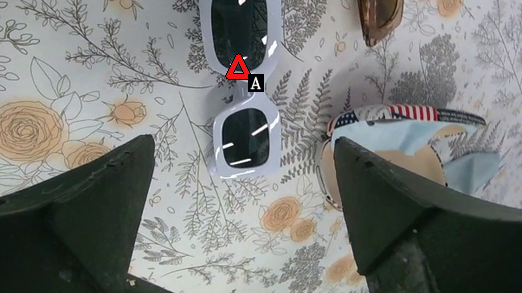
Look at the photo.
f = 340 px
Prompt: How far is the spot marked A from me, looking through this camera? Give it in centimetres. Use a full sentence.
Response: The camera sees the spot marked A at a depth of 19.9 cm.

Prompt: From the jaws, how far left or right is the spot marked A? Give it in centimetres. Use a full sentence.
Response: Centering the tool tip on the spot marked A calls for a sideways translation of 0.3 cm to the left.

